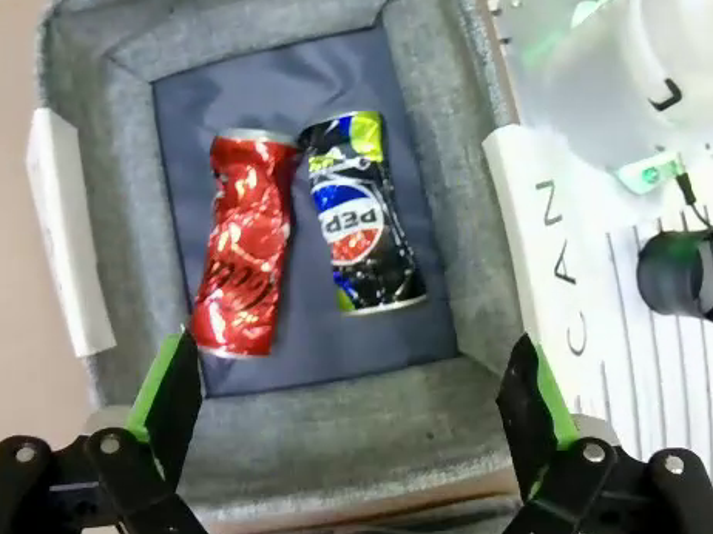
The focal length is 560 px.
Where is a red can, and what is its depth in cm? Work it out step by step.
Location: (244, 244)
Edge pixels: (232, 356), (257, 132)
Apparent size = sqrt((257 - 232)**2 + (356 - 132)**2) = 225 px
Actual size ~ 13.4 cm
Distance from the camera = focal length * actual size / apparent size = 560 * 13.4 / 225 = 33.4 cm
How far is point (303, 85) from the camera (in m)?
0.354
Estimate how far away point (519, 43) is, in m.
0.421
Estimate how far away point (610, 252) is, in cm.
39.8
